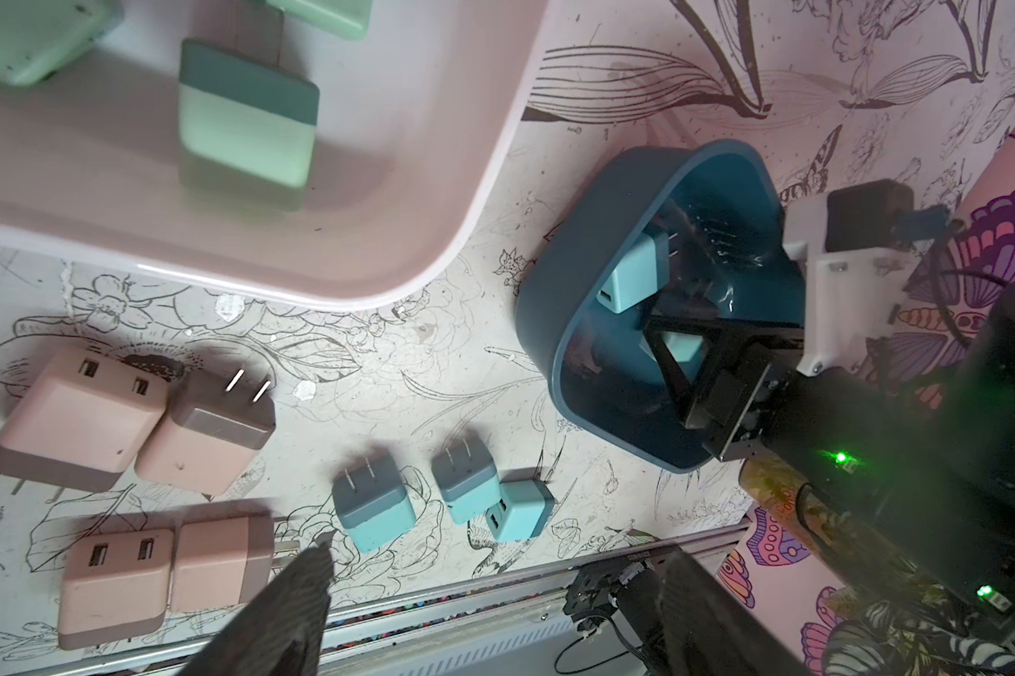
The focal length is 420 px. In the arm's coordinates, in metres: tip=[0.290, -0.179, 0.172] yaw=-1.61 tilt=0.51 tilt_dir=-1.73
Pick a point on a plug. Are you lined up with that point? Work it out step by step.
Plug: at (75, 431)
Where the gripper would land: (347, 296)
Gap right in the picture ~ -0.111 m
Gap up in the picture ~ -0.019 m
Picture right, in the arm's axes = (cos(yaw), sin(yaw)) = (cos(-1.61), sin(-1.61)) = (-0.039, -0.999)
Picture up, in the arm's axes = (-sin(yaw), cos(yaw)) = (0.999, -0.039)
Move = gap right * picture right + gap up * picture up = -0.111 * (-0.039, -0.999) + (-0.019) * (0.999, -0.039) = (-0.015, 0.112) m
Target = tip + move = (0.290, -0.179) + (-0.015, 0.112) = (0.275, -0.067) m
Distance to move = sqrt((-0.015)**2 + 0.112**2) = 0.113 m
Lined up (within 0.02 m)? 0.113 >= 0.02, so no
